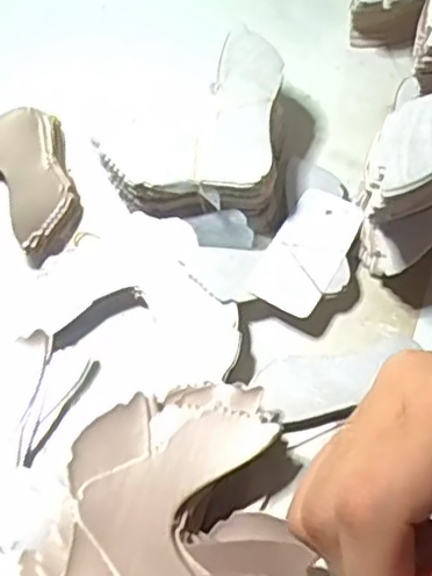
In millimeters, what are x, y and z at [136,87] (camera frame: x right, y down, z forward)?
(-70, -181, 642)

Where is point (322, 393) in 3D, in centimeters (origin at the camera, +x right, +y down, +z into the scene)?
(7.5, 7.1, 49.7)

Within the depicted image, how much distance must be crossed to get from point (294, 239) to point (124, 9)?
30.4 cm

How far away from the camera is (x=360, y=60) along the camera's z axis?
2.042 ft

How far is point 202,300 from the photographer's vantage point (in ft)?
1.70

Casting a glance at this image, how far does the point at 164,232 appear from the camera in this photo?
1.772ft

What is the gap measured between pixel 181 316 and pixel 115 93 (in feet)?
0.78

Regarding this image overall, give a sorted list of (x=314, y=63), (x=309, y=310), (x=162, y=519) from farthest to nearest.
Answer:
(x=314, y=63)
(x=309, y=310)
(x=162, y=519)

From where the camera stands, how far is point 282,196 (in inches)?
22.01

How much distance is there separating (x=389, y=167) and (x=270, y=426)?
7.03 inches

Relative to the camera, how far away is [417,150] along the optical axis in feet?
1.28

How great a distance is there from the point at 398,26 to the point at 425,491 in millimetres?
508

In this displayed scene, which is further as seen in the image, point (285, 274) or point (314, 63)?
point (314, 63)

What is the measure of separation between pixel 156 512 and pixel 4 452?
0.434 feet

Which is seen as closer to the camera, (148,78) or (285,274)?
(285,274)

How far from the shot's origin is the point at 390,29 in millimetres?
601

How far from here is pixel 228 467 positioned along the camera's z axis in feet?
1.46

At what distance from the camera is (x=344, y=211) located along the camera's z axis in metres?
0.53

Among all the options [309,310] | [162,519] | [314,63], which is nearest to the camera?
[162,519]

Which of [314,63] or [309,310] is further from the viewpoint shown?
[314,63]

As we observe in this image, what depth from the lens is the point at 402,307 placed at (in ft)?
1.75

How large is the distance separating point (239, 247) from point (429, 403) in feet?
1.10

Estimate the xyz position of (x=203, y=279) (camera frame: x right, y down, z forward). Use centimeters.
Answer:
(-0.7, -0.8, 52.0)
